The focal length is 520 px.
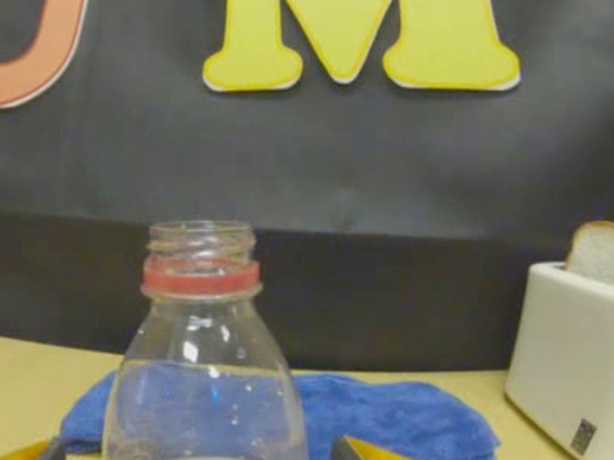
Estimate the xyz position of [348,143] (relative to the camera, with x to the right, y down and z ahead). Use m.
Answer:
(0.049, -0.109, 0.557)

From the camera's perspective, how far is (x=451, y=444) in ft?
1.17

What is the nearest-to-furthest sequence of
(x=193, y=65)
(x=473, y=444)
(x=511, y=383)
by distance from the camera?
(x=473, y=444) → (x=511, y=383) → (x=193, y=65)

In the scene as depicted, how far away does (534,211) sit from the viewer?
527 mm

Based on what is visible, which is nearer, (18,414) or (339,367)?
(18,414)

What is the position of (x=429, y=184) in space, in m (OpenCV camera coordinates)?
(0.136, -0.056, 0.544)

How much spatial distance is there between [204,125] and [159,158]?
0.07 metres

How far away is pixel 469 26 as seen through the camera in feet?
1.71

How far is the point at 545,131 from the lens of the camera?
1.689 ft

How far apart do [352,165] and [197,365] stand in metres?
0.45

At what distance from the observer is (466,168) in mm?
536

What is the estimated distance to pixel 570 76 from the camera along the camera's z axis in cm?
50.1

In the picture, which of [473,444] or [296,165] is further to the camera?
[296,165]

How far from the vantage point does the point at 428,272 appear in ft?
1.82

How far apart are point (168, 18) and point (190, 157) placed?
0.22m

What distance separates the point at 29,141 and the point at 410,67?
0.51 m

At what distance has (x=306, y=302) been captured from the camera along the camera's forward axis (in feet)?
1.91

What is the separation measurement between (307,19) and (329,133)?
16.1 cm

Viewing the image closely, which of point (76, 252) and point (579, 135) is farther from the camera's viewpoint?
point (76, 252)

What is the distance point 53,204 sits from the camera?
609 mm

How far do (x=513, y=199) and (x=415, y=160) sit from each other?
121 millimetres

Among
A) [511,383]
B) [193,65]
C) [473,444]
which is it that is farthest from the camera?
[193,65]

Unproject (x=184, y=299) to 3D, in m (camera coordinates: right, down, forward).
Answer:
(-0.034, 0.022, 0.137)
